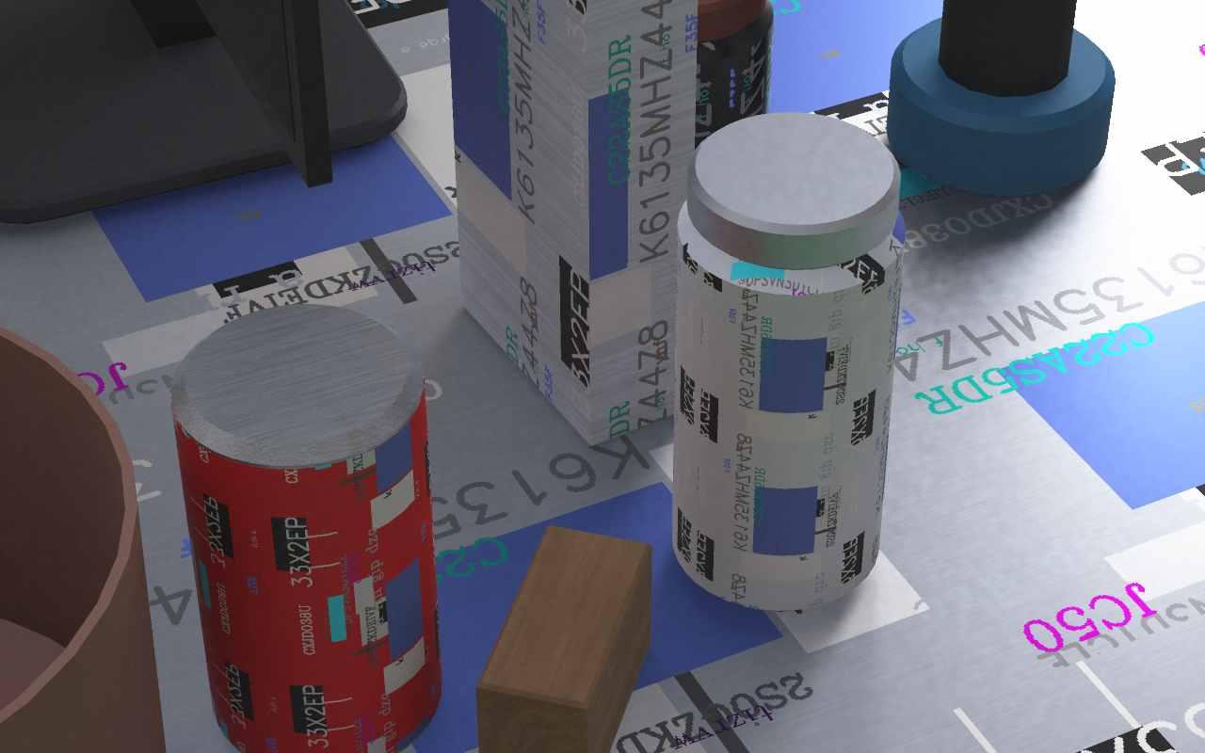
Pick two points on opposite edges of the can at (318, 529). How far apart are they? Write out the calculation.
True size ≈ 6.5 cm
Edge pixels: (189, 537), (432, 523)
Size in the image = √((432 - 189)² + (537 - 523)²) = 243 px
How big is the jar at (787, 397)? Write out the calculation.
True size ≈ 14.9 cm
Edge pixels: (784, 610), (793, 112)
Size in the image = √((793 - 784)² + (610 - 112)²) = 498 px
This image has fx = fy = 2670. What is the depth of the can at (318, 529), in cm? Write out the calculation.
Distance from the camera = focal length × true size / size in the image = 2670 × 6.5 / 243 = 71.4 cm
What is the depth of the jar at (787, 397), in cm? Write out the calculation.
Distance from the camera = focal length × true size / size in the image = 2670 × 14.9 / 498 = 79.9 cm
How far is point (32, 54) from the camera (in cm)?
102.4
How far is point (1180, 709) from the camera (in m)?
0.766
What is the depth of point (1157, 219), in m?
0.954
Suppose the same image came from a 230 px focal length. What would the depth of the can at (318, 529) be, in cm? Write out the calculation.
Distance from the camera = focal length × true size / size in the image = 230 × 6.5 / 243 = 6.2 cm
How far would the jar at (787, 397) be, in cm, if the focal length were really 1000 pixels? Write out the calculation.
Distance from the camera = focal length × true size / size in the image = 1000 × 14.9 / 498 = 29.9 cm
